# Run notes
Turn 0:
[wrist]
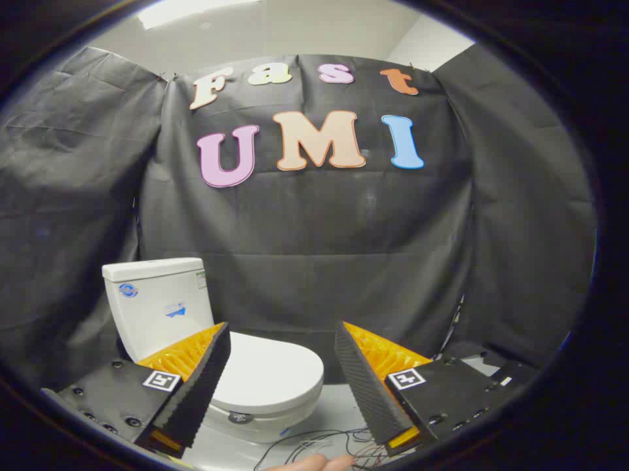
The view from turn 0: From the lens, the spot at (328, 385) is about 71.3 centimetres away.
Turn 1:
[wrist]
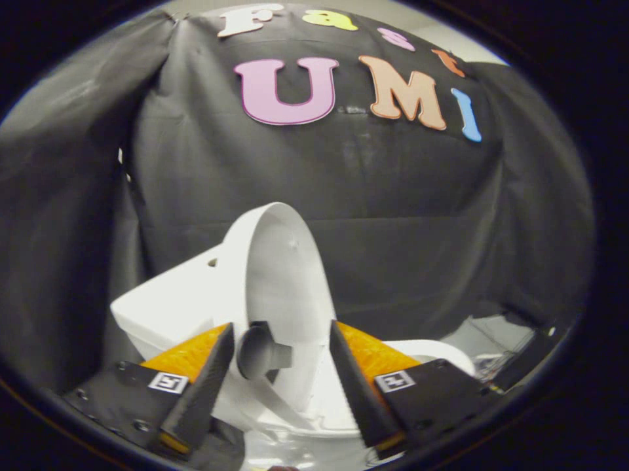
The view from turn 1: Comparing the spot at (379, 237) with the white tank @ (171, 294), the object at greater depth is the spot at (379, 237).
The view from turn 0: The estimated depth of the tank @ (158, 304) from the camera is 45.2 centimetres.
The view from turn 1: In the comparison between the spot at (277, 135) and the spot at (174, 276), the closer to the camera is the spot at (174, 276).
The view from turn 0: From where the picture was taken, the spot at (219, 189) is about 80.7 centimetres away.
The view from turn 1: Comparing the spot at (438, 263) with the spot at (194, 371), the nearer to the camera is the spot at (194, 371).
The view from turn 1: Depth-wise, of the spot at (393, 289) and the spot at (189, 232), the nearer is the spot at (189, 232).
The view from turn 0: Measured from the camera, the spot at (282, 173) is 78.7 centimetres away.
